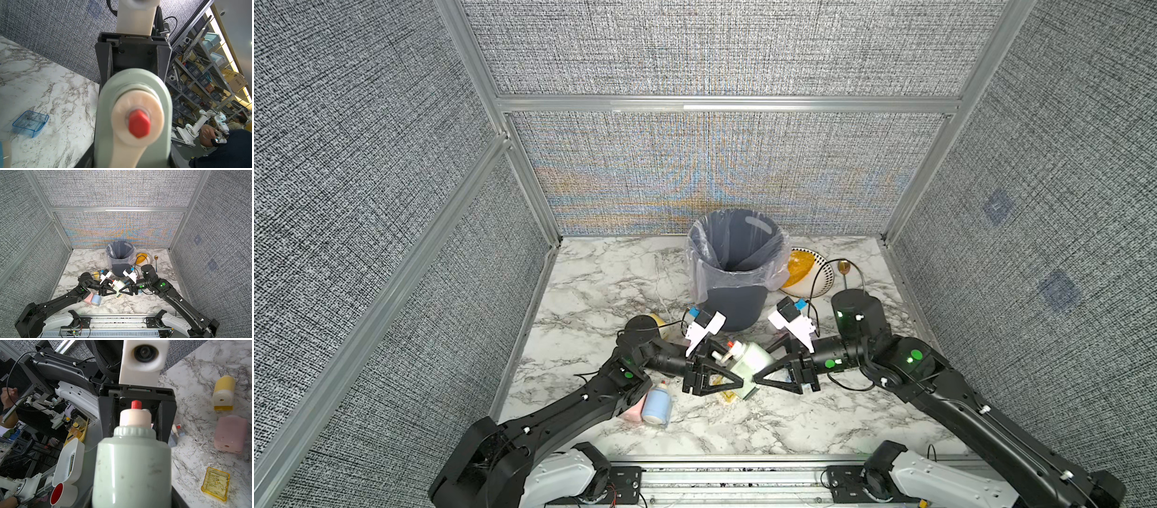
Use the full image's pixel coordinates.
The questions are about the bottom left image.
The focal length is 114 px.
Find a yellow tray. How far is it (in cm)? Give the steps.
Position in the image: (215, 486)
Opposite edges: (213, 496), (221, 471)
Apparent size = sqrt((221 - 213)^2 + (496 - 471)^2) = 26 px
Real size: about 6.3 cm
Depth = focal length * real size / apparent size = 114 * 6.3 / 26 = 27.6 cm
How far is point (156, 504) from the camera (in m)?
0.069
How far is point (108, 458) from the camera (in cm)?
7.3
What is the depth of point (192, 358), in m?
0.576
